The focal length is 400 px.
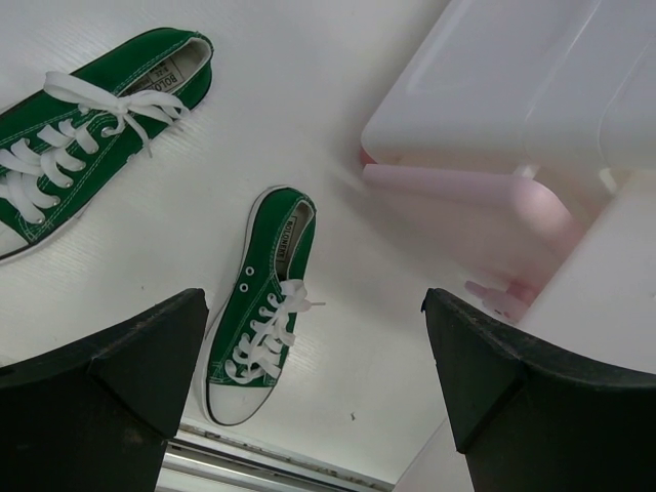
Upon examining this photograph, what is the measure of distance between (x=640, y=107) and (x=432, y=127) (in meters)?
0.133

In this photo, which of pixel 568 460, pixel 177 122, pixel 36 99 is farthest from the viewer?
pixel 177 122

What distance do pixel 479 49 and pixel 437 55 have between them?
52 millimetres

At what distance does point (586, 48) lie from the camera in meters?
0.200

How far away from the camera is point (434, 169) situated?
0.915 ft

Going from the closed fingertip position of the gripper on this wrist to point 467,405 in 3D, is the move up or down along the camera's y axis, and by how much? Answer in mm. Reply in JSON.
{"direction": "down", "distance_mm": 25}

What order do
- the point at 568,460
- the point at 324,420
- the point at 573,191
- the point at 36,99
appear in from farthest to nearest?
the point at 324,420 > the point at 36,99 > the point at 573,191 > the point at 568,460

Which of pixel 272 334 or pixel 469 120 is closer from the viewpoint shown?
pixel 469 120

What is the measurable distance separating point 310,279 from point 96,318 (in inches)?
8.50

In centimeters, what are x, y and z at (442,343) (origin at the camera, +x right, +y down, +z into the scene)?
(3.6, 3.0, 13.0)

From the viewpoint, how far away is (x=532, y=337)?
0.310ft

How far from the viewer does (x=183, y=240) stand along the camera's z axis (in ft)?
1.285

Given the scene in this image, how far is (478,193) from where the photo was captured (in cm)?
24.1

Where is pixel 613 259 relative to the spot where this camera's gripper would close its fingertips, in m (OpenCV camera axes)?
(0.132, -0.013, 0.027)

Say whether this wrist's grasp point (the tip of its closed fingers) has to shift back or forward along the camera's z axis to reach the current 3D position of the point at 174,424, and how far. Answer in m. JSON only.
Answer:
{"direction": "back", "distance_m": 0.028}

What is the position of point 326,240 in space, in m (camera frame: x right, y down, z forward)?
(-0.005, -0.013, 0.456)

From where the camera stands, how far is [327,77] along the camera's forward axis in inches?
16.29

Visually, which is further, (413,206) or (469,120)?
(413,206)

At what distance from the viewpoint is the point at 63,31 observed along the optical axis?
31.6 cm

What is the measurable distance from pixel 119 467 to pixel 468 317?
9.3 centimetres

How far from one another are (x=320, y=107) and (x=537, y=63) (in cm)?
23.8

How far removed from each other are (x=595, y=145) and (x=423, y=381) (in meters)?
0.457

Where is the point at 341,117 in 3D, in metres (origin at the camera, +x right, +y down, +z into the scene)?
(0.012, -0.144, 0.430)

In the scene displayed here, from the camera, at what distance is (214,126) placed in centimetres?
38.0

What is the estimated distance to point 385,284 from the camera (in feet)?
1.651

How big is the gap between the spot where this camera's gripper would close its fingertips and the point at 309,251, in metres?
0.257

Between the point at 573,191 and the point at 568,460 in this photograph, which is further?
the point at 573,191
